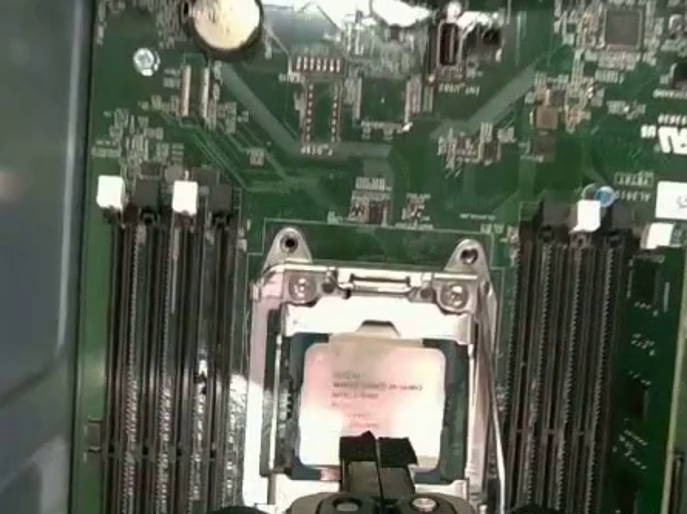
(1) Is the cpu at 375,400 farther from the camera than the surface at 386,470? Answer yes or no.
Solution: yes
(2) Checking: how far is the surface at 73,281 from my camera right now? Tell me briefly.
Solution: Looks like 185 mm.
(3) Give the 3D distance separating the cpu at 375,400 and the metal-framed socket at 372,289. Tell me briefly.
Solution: Somewhere around 34 mm.
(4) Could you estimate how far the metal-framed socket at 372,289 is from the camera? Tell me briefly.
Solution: It's about 188 mm away.
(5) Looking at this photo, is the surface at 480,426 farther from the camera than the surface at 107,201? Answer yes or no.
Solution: yes
